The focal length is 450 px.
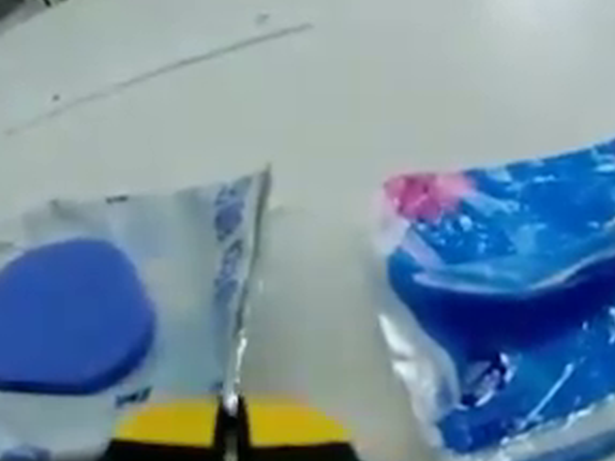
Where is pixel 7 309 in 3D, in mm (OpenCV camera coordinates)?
(-133, 39, 168)

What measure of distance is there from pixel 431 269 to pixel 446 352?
0.074ft

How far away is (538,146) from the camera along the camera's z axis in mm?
176

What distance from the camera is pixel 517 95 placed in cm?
20.2

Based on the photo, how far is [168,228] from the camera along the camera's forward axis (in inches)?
7.19

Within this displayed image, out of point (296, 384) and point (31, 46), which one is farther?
point (31, 46)

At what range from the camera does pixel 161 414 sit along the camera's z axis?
0.096 meters

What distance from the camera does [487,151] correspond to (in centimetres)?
18.2

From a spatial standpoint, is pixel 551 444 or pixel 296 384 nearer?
pixel 551 444

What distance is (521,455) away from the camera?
9.9cm

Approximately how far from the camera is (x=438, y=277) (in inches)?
4.38

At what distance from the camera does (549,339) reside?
116 mm

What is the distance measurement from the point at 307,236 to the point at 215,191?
0.139ft

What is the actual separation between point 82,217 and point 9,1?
284.4cm

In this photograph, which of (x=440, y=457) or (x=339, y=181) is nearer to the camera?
(x=440, y=457)

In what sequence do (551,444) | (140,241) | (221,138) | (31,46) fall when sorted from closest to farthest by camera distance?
(551,444)
(140,241)
(221,138)
(31,46)

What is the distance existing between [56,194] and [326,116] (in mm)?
167

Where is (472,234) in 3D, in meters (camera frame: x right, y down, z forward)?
(0.053, 0.002, 0.138)

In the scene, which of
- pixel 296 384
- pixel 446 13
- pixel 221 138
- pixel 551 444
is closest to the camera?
pixel 551 444

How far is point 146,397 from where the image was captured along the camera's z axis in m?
0.138

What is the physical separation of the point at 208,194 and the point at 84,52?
1.199 feet

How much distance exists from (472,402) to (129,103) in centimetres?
29.0

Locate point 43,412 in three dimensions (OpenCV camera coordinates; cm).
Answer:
(-9.5, 7.1, 13.8)
